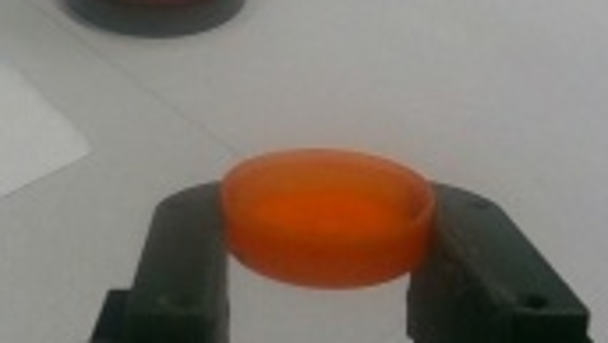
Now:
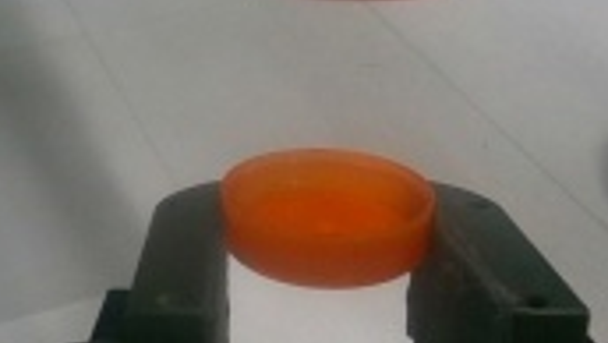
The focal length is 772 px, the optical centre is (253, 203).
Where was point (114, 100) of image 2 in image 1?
out of view
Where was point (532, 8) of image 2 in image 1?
out of view
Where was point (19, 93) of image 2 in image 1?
out of view
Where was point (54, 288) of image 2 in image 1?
out of view
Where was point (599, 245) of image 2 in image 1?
[34, 21]
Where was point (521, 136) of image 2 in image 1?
out of view
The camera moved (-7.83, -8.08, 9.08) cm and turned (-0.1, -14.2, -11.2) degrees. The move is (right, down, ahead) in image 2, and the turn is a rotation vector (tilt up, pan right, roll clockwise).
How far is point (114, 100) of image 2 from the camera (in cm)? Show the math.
Match in image 1: out of view, so can't triangulate
Depth ≈ 21.8 cm
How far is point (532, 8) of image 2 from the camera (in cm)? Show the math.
Match in image 1: out of view, so can't triangulate
Depth ≈ 26.0 cm
